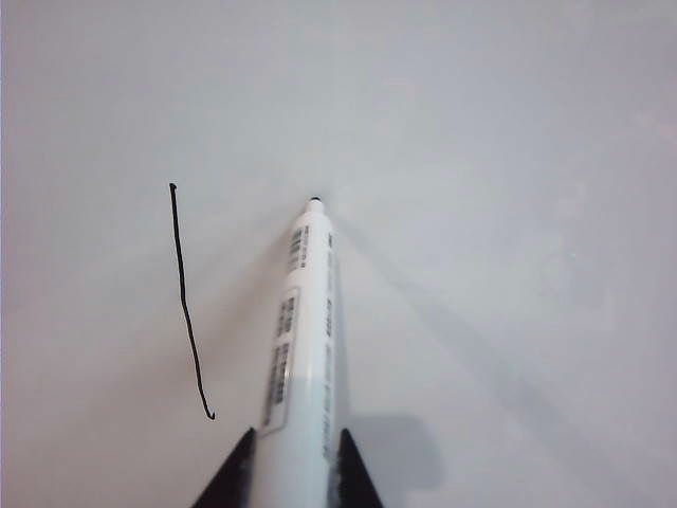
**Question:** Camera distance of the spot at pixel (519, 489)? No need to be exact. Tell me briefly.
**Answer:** About 0.21 metres.

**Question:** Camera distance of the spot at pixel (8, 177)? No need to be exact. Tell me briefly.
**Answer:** About 0.25 metres.

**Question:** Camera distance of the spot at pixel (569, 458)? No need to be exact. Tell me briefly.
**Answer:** About 0.20 metres.

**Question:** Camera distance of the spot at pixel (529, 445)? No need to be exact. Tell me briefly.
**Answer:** About 0.20 metres.

